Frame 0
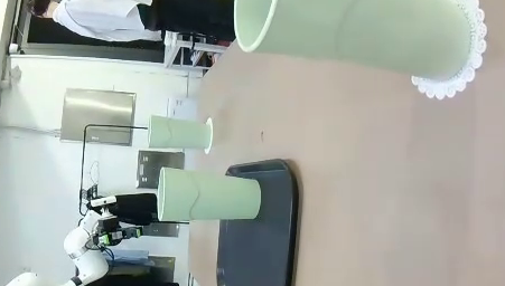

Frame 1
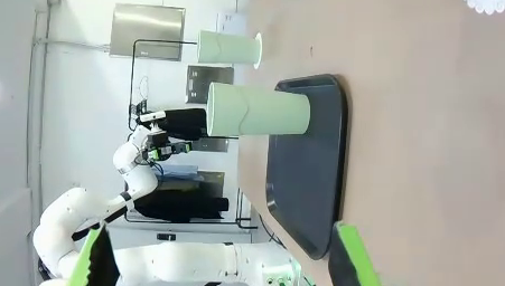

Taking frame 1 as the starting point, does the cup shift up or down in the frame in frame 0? down
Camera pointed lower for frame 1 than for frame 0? yes
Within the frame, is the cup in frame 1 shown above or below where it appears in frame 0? above
